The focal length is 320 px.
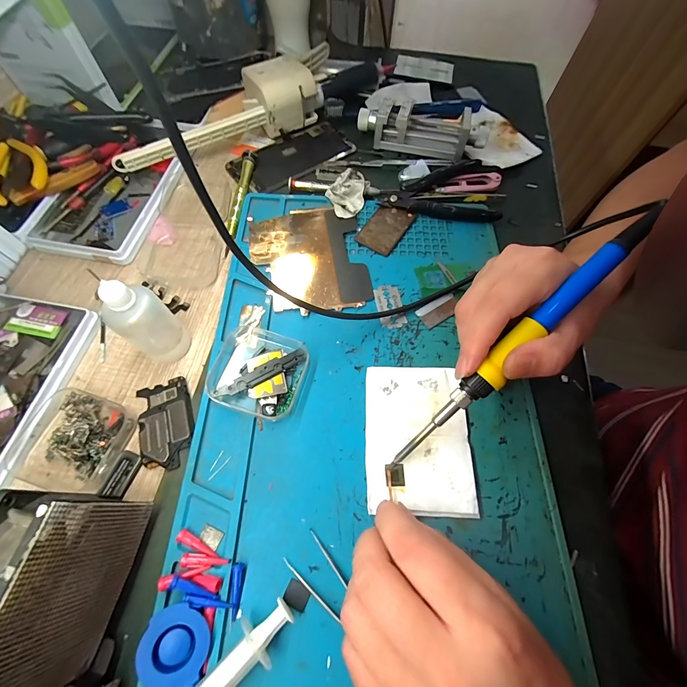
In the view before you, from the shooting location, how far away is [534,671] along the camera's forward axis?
0.126 metres

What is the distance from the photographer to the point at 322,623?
0.185m

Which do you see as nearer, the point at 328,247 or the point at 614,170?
the point at 328,247

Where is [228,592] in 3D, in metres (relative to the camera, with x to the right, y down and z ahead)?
(-0.067, 0.145, 0.187)

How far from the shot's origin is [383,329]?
0.267m

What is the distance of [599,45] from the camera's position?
67.2cm

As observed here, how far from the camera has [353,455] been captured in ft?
0.736

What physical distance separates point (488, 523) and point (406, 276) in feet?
0.654

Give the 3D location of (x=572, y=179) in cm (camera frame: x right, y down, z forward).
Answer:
(55.9, -40.0, 78.1)

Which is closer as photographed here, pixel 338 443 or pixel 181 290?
pixel 338 443

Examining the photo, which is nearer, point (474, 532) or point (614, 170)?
point (474, 532)

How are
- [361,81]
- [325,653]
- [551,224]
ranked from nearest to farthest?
[325,653]
[551,224]
[361,81]

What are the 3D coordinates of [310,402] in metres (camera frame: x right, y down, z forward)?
(-0.024, 0.044, 0.240)

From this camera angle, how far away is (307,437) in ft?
0.748

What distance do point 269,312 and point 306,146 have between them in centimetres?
22.5

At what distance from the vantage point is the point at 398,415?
0.768 ft

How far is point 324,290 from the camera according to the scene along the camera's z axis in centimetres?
27.9

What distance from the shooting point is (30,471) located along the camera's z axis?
0.218 meters

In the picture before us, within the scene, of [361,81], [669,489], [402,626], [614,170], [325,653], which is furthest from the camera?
[614,170]

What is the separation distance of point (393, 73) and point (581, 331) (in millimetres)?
416

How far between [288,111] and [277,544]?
40.5 centimetres

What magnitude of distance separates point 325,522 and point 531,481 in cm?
14.3

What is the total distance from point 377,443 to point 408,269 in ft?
0.518
